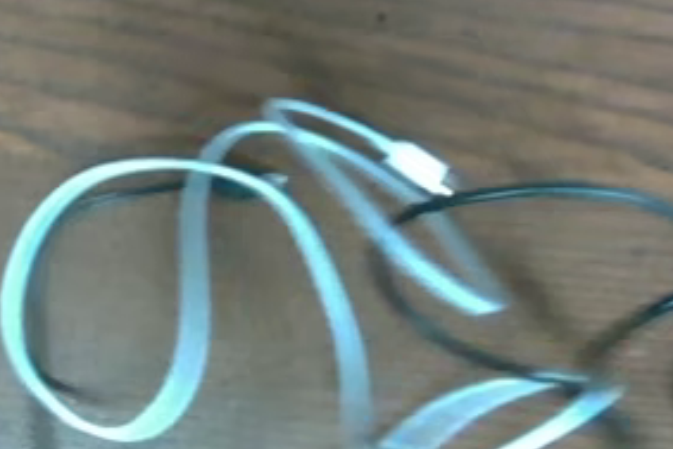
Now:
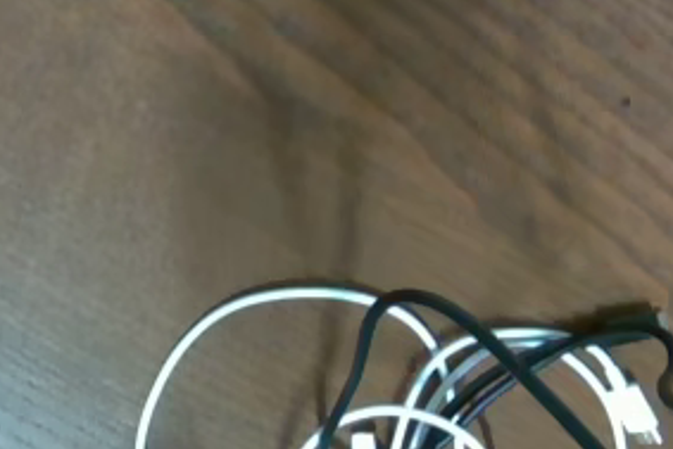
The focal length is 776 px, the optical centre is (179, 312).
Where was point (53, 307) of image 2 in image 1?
out of view
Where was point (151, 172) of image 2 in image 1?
out of view
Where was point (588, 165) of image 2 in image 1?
[372, 85]
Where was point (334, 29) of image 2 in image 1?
[92, 72]
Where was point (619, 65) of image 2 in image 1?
out of view
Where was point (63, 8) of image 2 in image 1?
out of view
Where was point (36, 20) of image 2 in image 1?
out of view
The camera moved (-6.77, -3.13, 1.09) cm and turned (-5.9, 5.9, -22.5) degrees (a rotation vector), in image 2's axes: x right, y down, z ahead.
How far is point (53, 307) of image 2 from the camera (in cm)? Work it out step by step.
Match in image 1: out of view, so can't triangulate
Estimated depth ≈ 24.8 cm
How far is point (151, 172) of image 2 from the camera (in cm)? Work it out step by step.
Match in image 1: out of view, so can't triangulate
Estimated depth ≈ 24.8 cm
